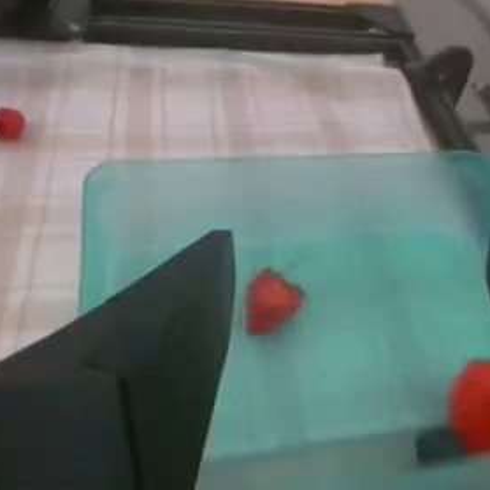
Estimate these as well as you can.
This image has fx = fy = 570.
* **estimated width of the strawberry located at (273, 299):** 27 mm
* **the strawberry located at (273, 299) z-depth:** 318 mm
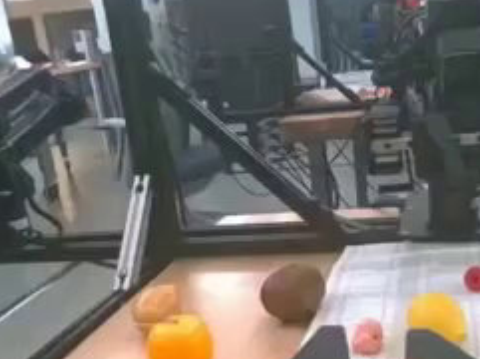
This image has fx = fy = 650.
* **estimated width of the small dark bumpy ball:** 57 mm
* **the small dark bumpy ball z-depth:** 590 mm
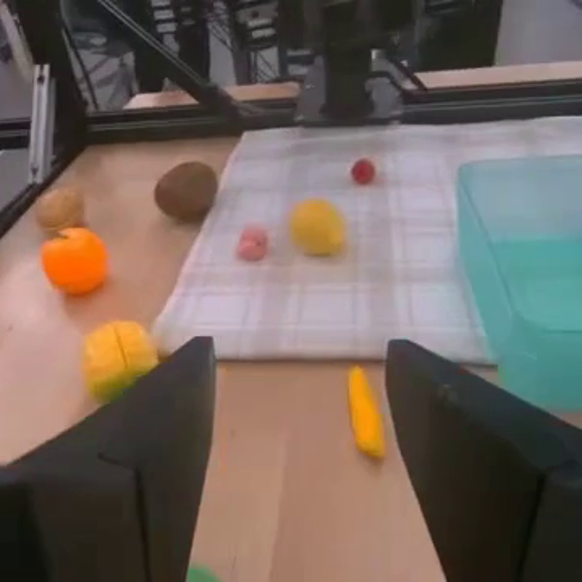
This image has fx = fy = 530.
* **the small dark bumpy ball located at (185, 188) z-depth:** 497 mm
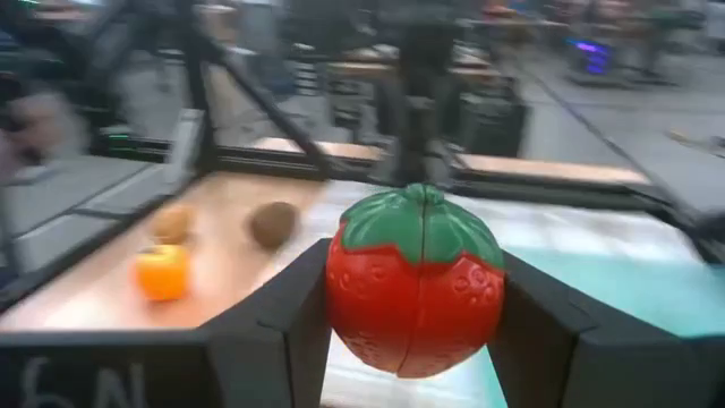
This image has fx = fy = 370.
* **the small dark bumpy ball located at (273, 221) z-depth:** 441 mm
